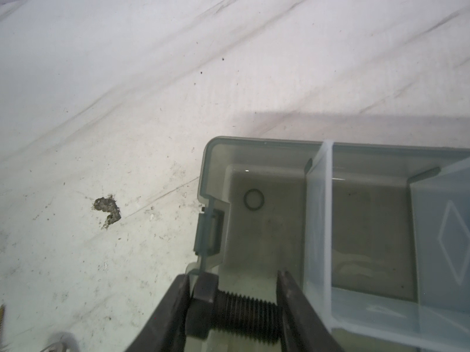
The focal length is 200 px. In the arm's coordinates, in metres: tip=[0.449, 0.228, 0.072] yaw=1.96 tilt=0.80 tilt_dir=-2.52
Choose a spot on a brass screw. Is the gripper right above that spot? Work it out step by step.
Brass screw: pixel (2, 308)
Spot straight below the gripper: (244, 267)
Error right in the image: about -0.216 m
Error up in the image: about -0.038 m
Image right, in the arm's axes = (cos(yaw), sin(yaw)) = (cos(1.96), sin(1.96)) = (-0.379, 0.925)
Image up, in the arm's axes = (-sin(yaw), cos(yaw)) = (-0.925, -0.379)
Move = error right * image right + error up * image up = -0.216 * (-0.379, 0.925) + (-0.038) * (-0.925, -0.379) = (0.117, -0.185) m
Goal = tip + move = (0.449, 0.228) + (0.117, -0.185) = (0.566, 0.043) m
Length of the move = sqrt(0.117^2 + (-0.185)^2) = 0.219 m
Lined up (within 0.02 m)? 0.219 >= 0.02, so no
